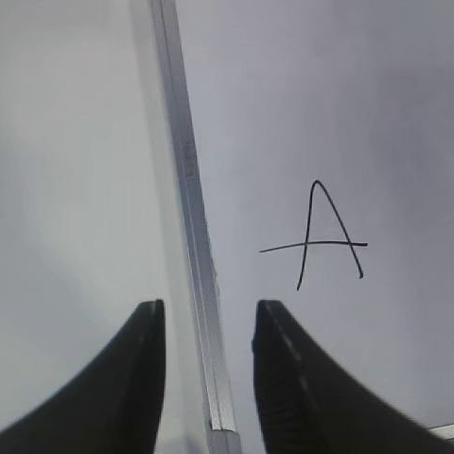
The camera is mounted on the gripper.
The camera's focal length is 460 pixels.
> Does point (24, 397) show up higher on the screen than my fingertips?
No.
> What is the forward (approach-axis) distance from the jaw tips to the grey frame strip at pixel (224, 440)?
Around 0.178m to go.
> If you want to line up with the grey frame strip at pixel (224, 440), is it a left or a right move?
For the grey frame strip at pixel (224, 440), it's right.
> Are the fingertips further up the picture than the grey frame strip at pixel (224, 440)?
Yes.
